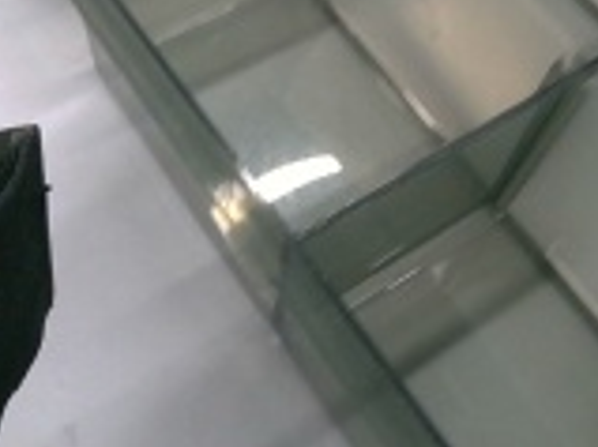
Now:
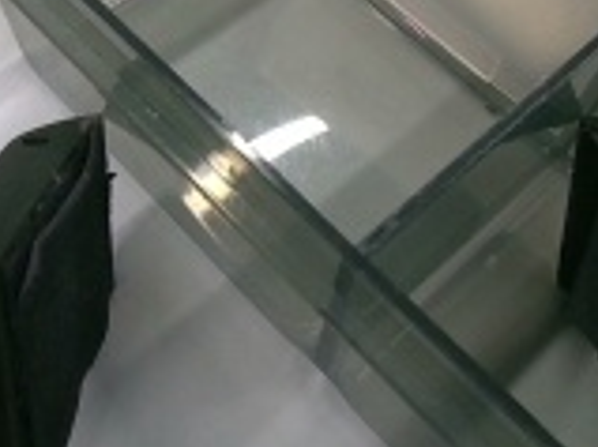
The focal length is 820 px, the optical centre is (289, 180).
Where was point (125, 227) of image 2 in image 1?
[151, 206]
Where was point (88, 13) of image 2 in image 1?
[138, 43]
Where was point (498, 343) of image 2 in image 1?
[416, 336]
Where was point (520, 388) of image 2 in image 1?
[426, 372]
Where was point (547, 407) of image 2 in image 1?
[443, 389]
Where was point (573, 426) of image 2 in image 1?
[460, 406]
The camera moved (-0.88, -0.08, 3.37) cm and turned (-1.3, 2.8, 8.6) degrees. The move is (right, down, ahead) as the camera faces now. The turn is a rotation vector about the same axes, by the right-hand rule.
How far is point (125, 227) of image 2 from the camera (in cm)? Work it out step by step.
Same point in image 1: (151, 206)
Lens distortion: small
Corrected for the turn = (151, 206) rotated by (1.3, -2.8, -8.6) degrees = (114, 211)
Disparity in y = 211 − 227 = -16 px
Pixels from centre = 211 − 180 = 31 px
Depth = (focal length × move down − pixels from centre × move ahead) / disparity = (820 × (-0.08) − 31 × 3.37) / (-16) = (-65.6 − 104.47) / (-16) = -170.07 / (-16) = 10.6 cm
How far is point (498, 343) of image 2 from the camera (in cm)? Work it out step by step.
Same point in image 1: (416, 336)
Lens distortion: small
Corrected for the turn = (416, 336) rotated by (1.3, -2.8, -8.6) degrees = (395, 298)
Disparity in x = 395 − 498 = -103 px
Pixels from centre = 395 − 289 = 106 px
Depth = (focal length × move right − pixels from centre × move ahead) / disparity = (820 × (-0.88) − 106 × 3.37) / (-103) = (-721.6 − 357.22) / (-103) = -1078.82 / (-103) = 10.5 cm
